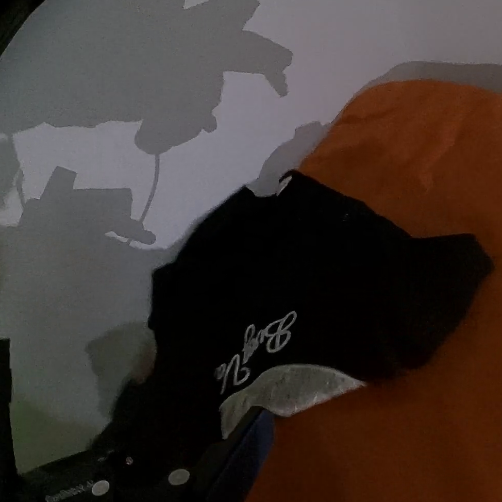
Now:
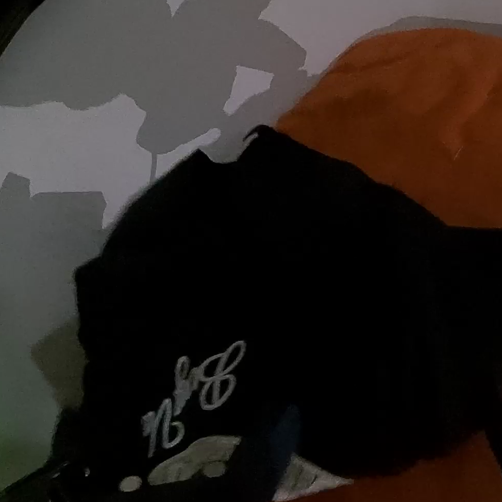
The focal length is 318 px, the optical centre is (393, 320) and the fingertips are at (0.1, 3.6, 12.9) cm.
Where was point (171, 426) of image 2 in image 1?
[240, 371]
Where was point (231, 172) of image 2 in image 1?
[267, 203]
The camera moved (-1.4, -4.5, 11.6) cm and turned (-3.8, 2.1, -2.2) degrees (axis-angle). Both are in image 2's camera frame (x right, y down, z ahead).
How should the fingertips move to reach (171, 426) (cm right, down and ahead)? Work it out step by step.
In image 1: (240, 371)
Lens distortion: too large to triangulate
Estimated depth ~ 16.3 cm
Right of the camera ~ -14.7 cm
Down from the camera ~ 7.0 cm
Offset = (right, down, depth) - fingertips = (-14.7, 7.0, 16.3) - (0.1, 3.6, 12.9) = (-14.8, 3.4, 3.4) cm
If I closed now, would that point be between the fingertips? no
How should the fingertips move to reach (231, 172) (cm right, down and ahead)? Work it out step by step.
In image 1: (267, 203)
Lens distortion: too large to triangulate
Estimated depth ~ 24.1 cm
Right of the camera ~ -14.9 cm
Down from the camera ~ -13.6 cm
Offset = (right, down, depth) - fingertips = (-14.9, -13.6, 24.1) - (0.1, 3.6, 12.9) = (-15.0, -17.2, 11.2) cm
If I closed now, would that point be between the fingertips? no
